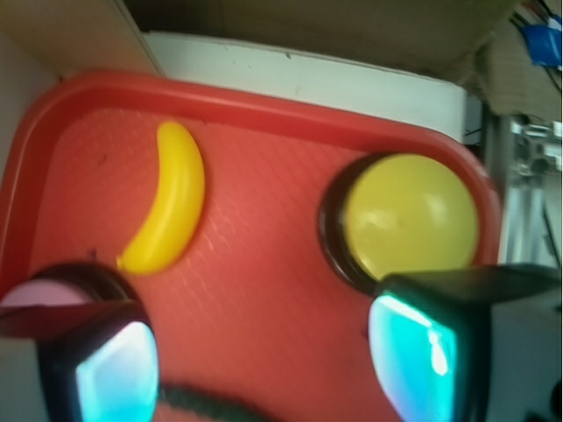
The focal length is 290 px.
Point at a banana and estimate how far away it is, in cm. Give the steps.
Pixel: (168, 207)
Endpoints: (147, 274), (190, 135)
Size in the image = √((190 - 147)² + (274 - 135)²) = 145 px
Real size ≈ 8.2 cm
Distance from the camera = focal length × real size / size in the image = 290 × 8.2 / 145 = 16.4 cm
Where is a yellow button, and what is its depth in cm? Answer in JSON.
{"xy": [408, 216], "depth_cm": 13.7}
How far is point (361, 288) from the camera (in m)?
0.160
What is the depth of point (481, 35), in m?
0.161
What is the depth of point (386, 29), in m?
0.170
